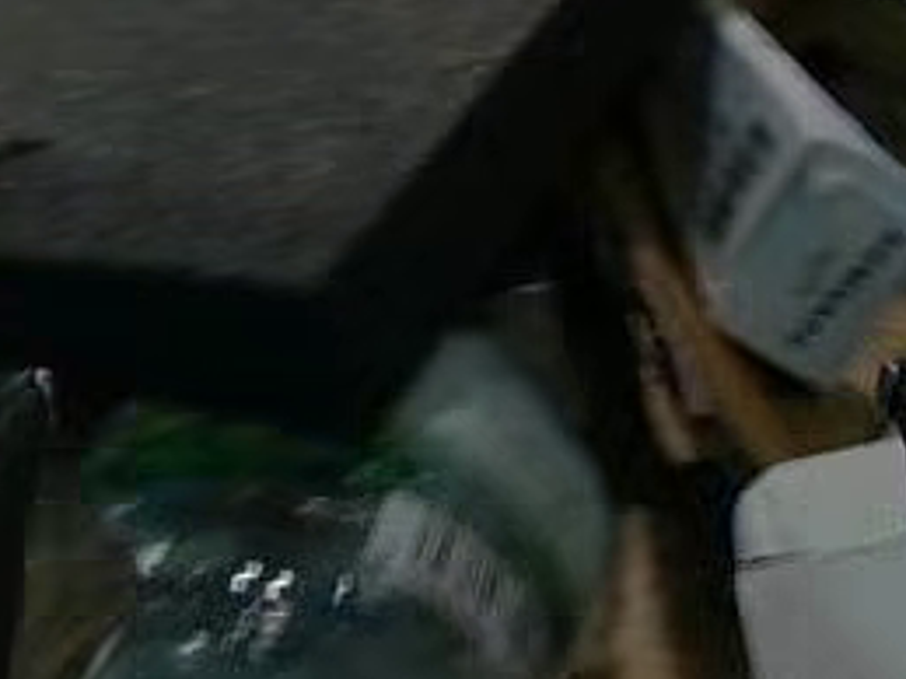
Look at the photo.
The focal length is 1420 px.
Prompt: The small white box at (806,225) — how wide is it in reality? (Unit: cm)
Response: 3.0 cm

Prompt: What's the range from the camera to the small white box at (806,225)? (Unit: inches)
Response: 7.6 in

